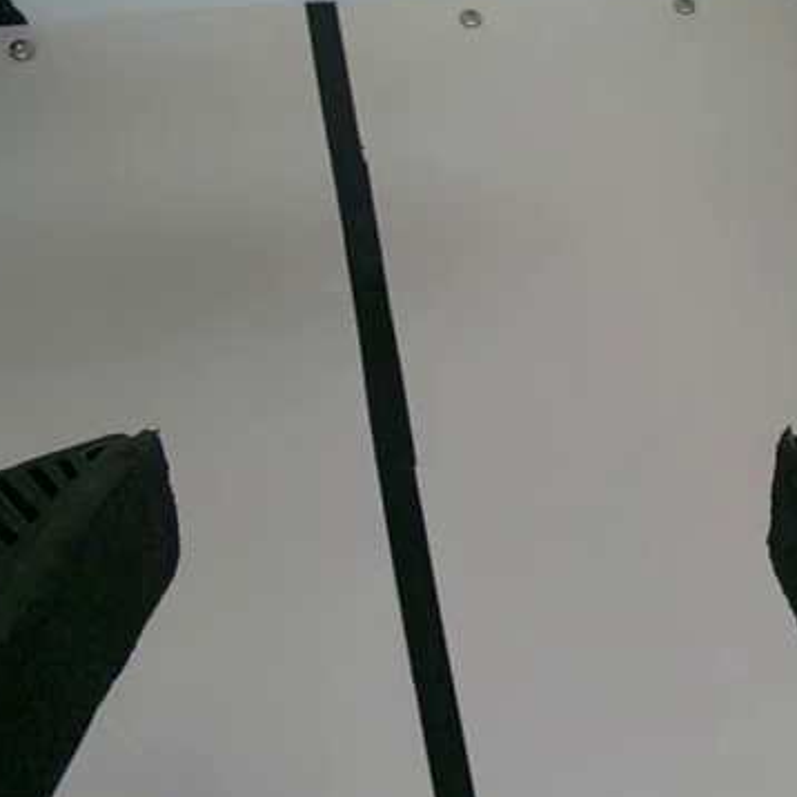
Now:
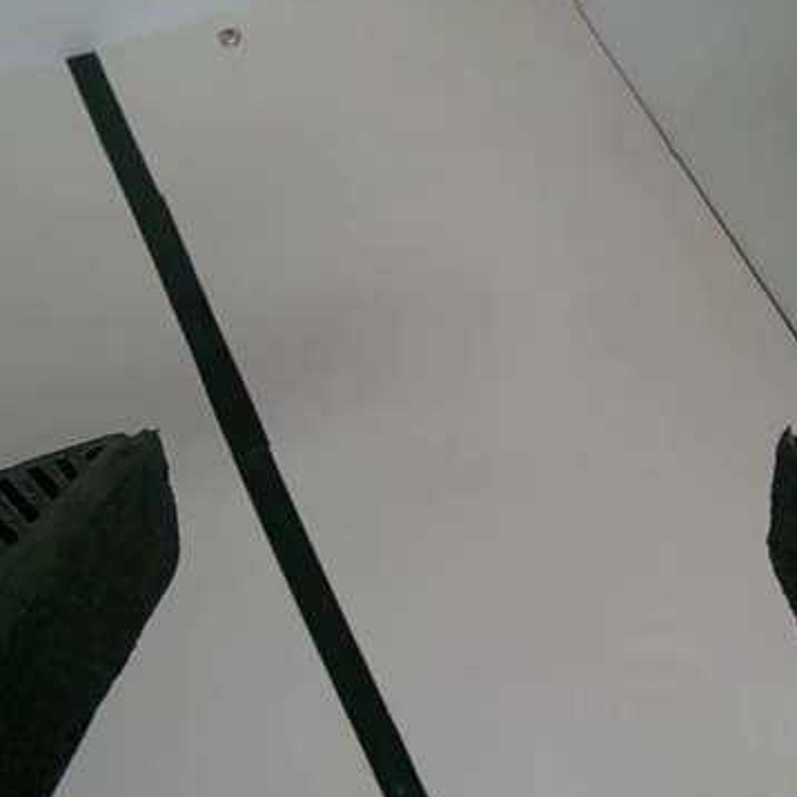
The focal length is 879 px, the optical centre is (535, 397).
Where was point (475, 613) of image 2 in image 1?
[580, 686]
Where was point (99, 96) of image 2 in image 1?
[326, 39]
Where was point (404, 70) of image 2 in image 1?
[635, 93]
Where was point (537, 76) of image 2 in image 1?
[770, 133]
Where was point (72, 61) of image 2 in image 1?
[310, 5]
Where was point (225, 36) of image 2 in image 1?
[466, 17]
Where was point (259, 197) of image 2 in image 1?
[461, 192]
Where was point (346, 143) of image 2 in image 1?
[560, 157]
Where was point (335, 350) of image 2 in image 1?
[501, 372]
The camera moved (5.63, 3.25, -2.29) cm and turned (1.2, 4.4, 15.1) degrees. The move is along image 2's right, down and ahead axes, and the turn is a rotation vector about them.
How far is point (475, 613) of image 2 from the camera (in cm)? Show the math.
Match in image 1: (580, 686)
Lens distortion: small
Corrected for the turn = (580, 686) rotated by (-1.2, -4.4, -15.1) degrees = (590, 692)
Disparity in x = 590 - 475 = 115 px
Pixels from centre = 590 - 535 = 55 px
Depth = (focal length × move right - pixels from centre × move ahead) / disparity = (879 × 5.63 - 55 × (-2.29)) / 115 = (4948.77 - (-125.95)) / 115 = 5074.72 / 115 = 44.1 cm
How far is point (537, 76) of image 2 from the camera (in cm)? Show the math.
Match in image 1: (770, 133)
Lens distortion: small
Corrected for the turn = (770, 133) rotated by (-1.2, -4.4, -15.1) degrees = (626, 114)
Disparity in x = 626 - 537 = 89 px
Pixels from centre = 626 - 535 = 91 px
Depth = (focal length × move right - pixels from centre × move ahead) / disparity = (879 × 5.63 - 91 × (-2.29)) / 89 = (4948.77 - (-208.39)) / 89 = 5157.16 / 89 = 57.9 cm
